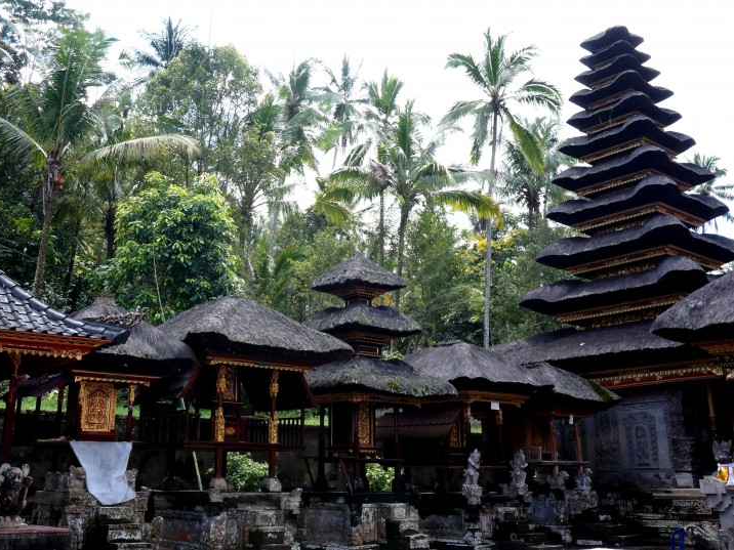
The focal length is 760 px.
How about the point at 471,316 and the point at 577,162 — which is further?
the point at 577,162

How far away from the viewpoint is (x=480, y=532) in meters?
16.5

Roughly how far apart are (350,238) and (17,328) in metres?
24.3

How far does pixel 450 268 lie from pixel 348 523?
16.7m

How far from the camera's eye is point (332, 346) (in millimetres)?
15644

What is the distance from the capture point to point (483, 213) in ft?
87.5

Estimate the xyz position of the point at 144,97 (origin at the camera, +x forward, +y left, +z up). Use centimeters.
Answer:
(3047, 913, 727)

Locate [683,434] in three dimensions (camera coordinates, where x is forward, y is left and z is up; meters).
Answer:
(21.21, -8.56, -4.34)

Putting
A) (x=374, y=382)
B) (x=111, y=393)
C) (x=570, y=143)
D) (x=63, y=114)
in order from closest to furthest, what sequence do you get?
(x=111, y=393), (x=374, y=382), (x=63, y=114), (x=570, y=143)

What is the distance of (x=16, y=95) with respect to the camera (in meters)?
22.0

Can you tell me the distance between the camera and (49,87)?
19.9 meters

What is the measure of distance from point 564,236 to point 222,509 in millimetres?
22334

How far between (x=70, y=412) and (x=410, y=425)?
347 inches

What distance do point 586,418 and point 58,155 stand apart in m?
16.9

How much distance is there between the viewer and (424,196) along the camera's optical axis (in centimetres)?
2752

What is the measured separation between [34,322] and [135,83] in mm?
27362

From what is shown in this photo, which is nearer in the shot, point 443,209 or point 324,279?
point 324,279

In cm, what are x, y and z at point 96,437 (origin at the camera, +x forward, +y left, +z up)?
(1316, 480, -290)

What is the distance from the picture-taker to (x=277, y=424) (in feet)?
51.3

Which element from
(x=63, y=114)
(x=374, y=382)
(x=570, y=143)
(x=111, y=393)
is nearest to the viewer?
(x=111, y=393)

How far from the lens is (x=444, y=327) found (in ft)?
108

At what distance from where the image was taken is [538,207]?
4165 cm
